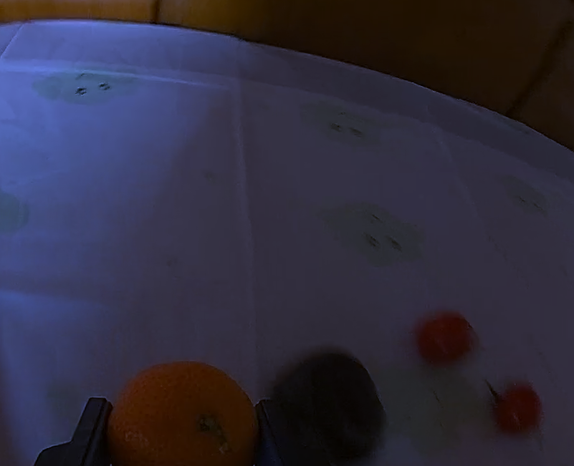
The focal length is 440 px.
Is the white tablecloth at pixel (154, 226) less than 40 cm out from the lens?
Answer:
Yes
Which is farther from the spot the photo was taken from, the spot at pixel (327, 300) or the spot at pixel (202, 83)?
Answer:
Of the spot at pixel (327, 300) and the spot at pixel (202, 83), the camera is farther from the spot at pixel (202, 83).
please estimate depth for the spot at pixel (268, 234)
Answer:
The depth at the spot at pixel (268, 234) is 21.0 cm.
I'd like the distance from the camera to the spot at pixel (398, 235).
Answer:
The camera is separated from the spot at pixel (398, 235) by 24.5 cm.
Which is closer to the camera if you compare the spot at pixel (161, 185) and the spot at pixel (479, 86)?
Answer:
Checking the spot at pixel (161, 185) against the spot at pixel (479, 86), the one with less depth is the spot at pixel (161, 185).
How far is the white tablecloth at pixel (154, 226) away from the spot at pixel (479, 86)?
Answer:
The 3D distance between the white tablecloth at pixel (154, 226) and the spot at pixel (479, 86) comes to 38.9 cm.
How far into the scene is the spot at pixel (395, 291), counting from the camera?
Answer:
In this image, the depth of the spot at pixel (395, 291) is roughly 21.8 cm.
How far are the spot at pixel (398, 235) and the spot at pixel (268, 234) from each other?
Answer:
A straight line from the spot at pixel (398, 235) to the spot at pixel (268, 234) would be 8.0 cm long.
